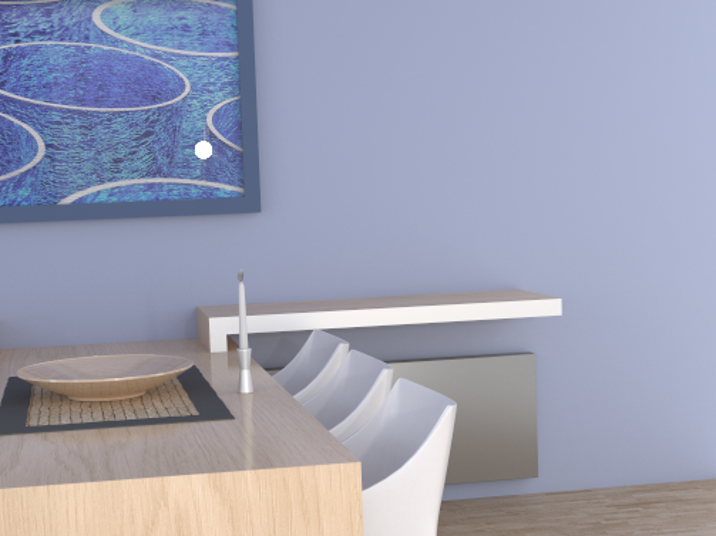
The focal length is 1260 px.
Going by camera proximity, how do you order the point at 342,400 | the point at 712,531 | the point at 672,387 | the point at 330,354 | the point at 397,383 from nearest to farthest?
the point at 397,383 < the point at 342,400 < the point at 330,354 < the point at 712,531 < the point at 672,387

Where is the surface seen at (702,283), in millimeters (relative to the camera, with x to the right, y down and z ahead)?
(1419, 66, 5290)

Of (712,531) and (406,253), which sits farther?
(406,253)

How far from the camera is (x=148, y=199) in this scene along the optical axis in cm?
471

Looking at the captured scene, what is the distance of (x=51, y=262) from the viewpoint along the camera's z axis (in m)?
4.71

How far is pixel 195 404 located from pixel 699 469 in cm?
278

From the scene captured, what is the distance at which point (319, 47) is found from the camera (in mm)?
4885

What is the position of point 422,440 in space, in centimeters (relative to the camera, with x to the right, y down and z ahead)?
(16, 42, 311)

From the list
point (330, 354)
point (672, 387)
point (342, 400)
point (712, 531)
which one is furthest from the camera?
point (672, 387)

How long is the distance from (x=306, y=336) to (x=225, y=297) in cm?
36

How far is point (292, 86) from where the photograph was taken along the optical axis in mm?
4873

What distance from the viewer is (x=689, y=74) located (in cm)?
522

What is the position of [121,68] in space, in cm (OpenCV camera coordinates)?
(-88, -74, 466)

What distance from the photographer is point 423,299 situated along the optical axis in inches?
190

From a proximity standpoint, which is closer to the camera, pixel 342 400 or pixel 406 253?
pixel 342 400

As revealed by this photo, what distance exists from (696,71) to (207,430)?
3076 millimetres

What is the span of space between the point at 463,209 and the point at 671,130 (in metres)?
0.93

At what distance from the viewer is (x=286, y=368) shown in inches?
172

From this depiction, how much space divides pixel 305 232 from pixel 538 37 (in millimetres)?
1214

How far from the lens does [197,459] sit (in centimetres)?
265

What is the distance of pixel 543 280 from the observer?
514 cm

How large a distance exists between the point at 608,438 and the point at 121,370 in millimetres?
2353

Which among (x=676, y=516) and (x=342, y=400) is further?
(x=676, y=516)
